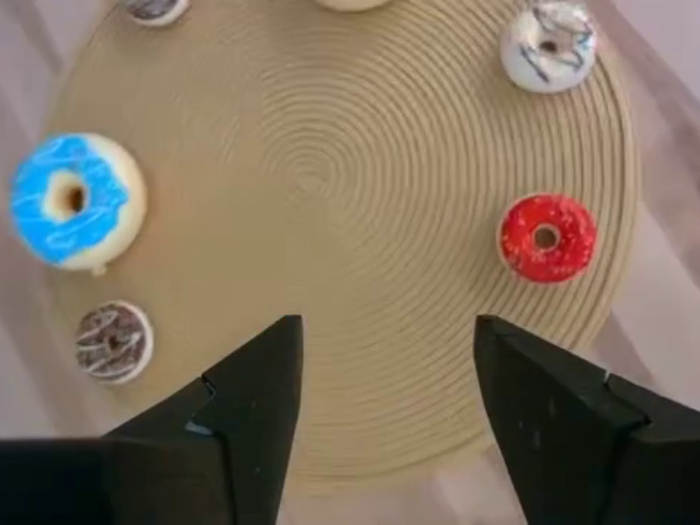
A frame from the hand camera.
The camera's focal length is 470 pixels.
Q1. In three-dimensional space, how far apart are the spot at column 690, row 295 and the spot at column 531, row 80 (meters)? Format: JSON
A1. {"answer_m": 0.144}

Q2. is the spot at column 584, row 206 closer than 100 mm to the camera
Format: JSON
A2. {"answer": false}

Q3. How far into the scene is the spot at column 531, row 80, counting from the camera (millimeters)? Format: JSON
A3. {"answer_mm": 258}

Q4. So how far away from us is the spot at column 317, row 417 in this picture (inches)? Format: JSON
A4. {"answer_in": 10.9}

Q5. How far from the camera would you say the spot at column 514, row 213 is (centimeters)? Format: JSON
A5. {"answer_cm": 24.9}

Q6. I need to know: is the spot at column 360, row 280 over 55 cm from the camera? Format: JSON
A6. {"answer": false}

